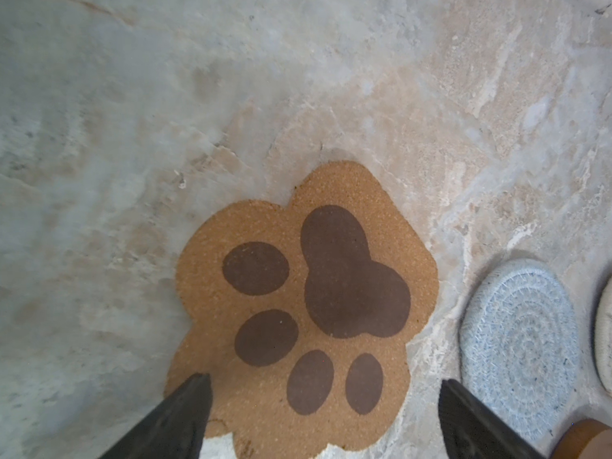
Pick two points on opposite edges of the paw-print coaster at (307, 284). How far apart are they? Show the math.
Actual size ≈ 11.0 cm
Edge pixels: (181, 299), (426, 321)
Apparent size = √((426 - 181)² + (321 - 299)²) = 246 px
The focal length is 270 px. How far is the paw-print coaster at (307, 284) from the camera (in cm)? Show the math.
Distance = focal length × actual size / apparent size = 270 × 11.0 / 246 = 12.1 cm
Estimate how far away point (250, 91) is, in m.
0.115
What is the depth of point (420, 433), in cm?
14.0
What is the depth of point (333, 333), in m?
0.119
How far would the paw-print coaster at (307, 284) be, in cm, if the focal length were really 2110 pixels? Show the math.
Distance = focal length × actual size / apparent size = 2110 × 11.0 / 246 = 94.3 cm
